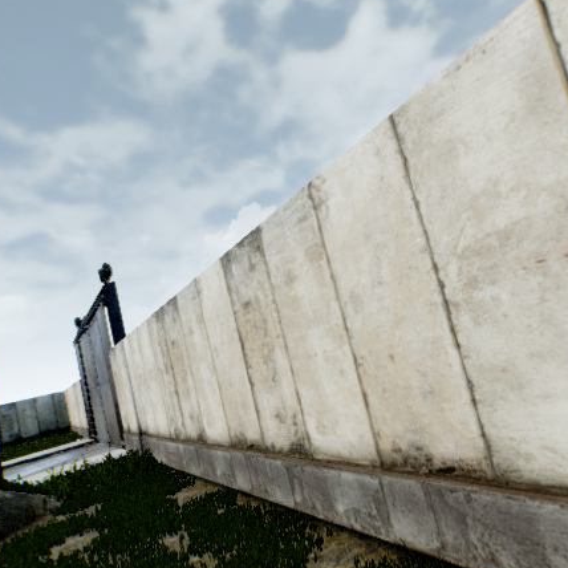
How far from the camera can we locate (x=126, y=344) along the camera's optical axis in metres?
12.9

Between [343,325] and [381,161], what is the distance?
5.28ft

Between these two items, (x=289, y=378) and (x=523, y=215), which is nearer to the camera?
(x=523, y=215)

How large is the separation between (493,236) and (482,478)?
1794mm

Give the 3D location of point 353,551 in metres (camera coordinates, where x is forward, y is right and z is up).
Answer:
(4.26, 0.73, -2.79)

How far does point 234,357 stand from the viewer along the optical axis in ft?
21.4

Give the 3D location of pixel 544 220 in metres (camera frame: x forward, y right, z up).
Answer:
(2.52, 1.58, 0.38)

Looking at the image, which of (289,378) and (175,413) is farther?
(175,413)

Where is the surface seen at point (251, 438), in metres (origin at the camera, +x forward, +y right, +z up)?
(6.36, -0.48, -2.36)

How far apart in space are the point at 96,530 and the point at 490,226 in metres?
7.85

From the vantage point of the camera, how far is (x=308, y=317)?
15.5 feet

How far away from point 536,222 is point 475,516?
222cm

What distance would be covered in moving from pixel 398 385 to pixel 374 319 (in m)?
0.63

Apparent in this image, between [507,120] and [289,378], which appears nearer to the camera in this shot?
[507,120]

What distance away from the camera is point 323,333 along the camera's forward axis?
14.9 ft

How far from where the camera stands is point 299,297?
4.85 metres

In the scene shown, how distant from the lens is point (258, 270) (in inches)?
220

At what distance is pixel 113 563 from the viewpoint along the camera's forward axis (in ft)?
17.4

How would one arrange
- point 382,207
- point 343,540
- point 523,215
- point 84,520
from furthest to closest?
point 84,520 → point 343,540 → point 382,207 → point 523,215

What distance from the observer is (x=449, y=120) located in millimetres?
3007

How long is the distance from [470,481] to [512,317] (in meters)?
1.36

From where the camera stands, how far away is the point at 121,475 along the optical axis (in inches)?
407

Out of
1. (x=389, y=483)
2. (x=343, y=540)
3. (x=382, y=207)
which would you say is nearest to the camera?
(x=382, y=207)
